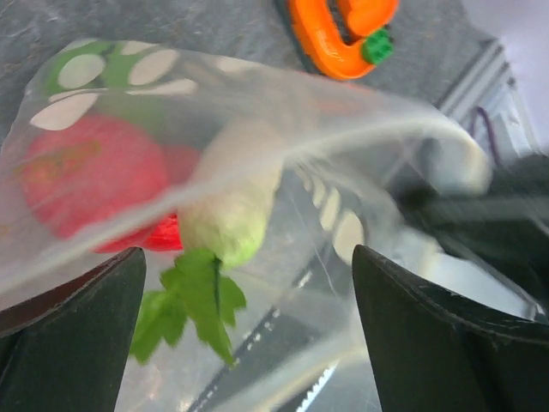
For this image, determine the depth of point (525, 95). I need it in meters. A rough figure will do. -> 0.62 m
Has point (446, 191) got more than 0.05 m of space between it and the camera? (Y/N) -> Y
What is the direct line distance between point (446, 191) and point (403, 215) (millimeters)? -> 14 mm
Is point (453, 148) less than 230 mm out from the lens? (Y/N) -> Y
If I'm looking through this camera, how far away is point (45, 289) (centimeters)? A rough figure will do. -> 28 cm
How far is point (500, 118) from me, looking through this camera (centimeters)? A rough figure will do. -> 60 cm
